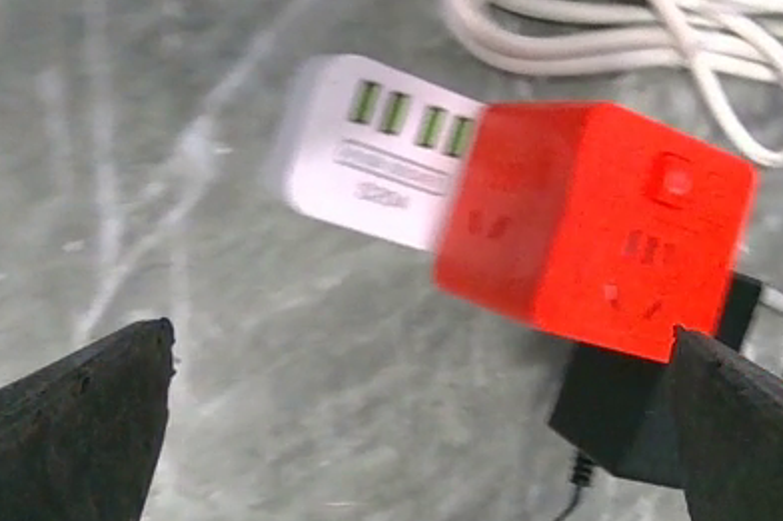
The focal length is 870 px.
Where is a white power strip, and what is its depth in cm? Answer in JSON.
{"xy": [380, 130], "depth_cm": 25.4}
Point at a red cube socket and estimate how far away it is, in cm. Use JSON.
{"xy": [598, 216], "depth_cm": 21.5}
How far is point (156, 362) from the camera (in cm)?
14.2
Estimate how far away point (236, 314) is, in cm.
27.7
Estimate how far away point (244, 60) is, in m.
0.264
